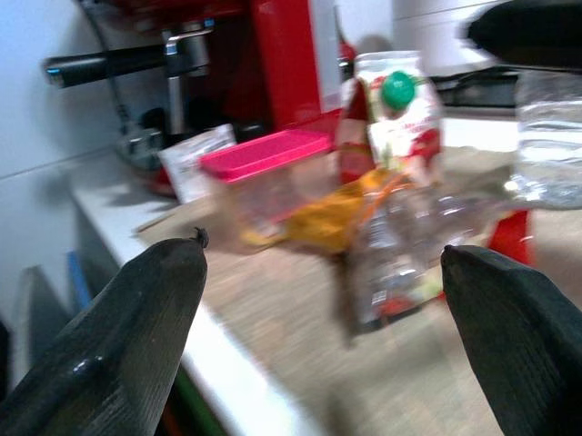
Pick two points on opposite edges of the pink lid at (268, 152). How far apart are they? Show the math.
Physical span ≈ 9.2 cm
Endpoints: (206, 172), (327, 135)
Span in the image = √((327 − 206)² + (172 − 135)²) = 127 px
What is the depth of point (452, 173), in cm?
33.0
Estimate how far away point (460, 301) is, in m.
0.09
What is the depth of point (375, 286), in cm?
17.3
